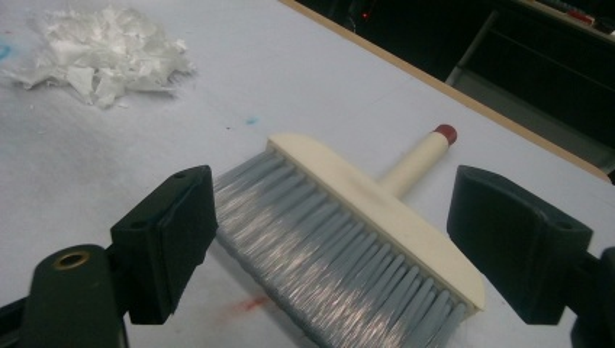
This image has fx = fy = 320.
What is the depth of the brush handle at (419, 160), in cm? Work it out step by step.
Actual size ≈ 2.3 cm
Opposite edges: (410, 151), (429, 169)
Size in the image = √((429 - 410)² + (169 - 151)²) = 26 px
Depth = focal length × actual size / size in the image = 320 × 2.3 / 26 = 28.3 cm
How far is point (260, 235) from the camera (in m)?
0.17
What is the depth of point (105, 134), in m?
0.21
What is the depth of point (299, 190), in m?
0.20
